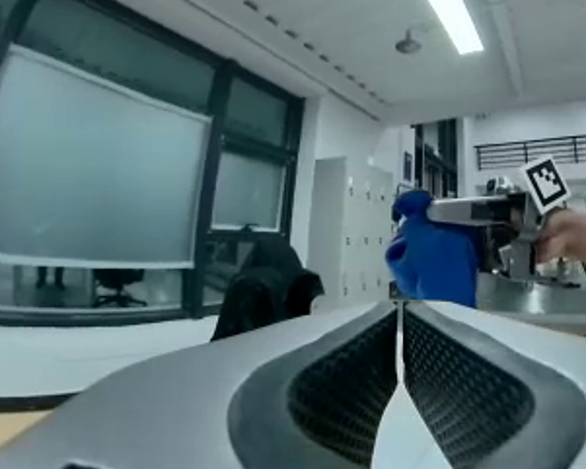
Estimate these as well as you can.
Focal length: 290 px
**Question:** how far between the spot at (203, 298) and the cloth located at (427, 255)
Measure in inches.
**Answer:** About 103.4 inches, straight-line.

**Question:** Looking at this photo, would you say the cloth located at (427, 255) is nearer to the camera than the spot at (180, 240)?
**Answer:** yes

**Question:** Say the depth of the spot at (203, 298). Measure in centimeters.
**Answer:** I'd estimate 271.2 centimeters.

